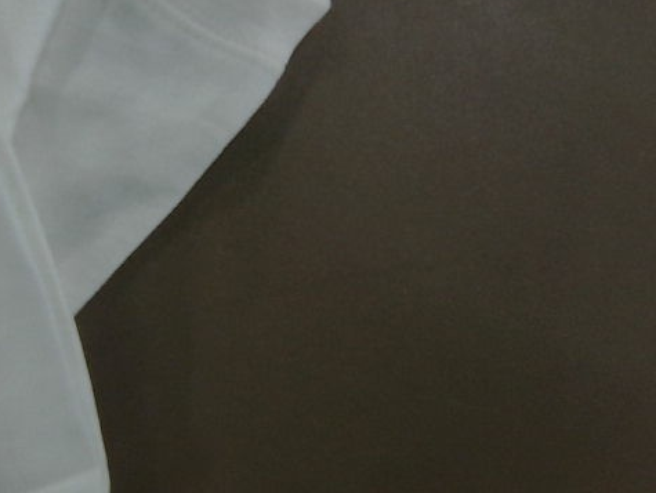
lens-to-point at 140,76 distance ... 17.3cm
the point at 589,409 z distance from camera ... 20.1cm
the point at 497,235 depth from viewpoint ... 19.7cm
